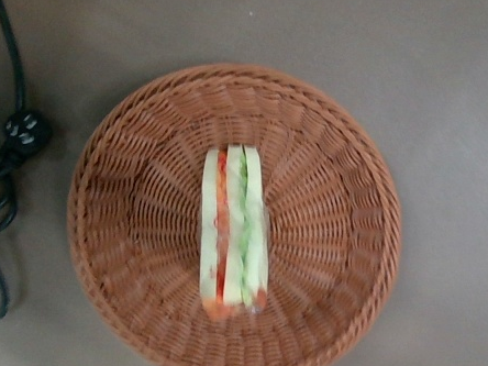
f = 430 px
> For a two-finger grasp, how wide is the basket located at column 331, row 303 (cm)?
28.9 cm
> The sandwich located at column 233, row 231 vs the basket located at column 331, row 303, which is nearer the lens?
the sandwich
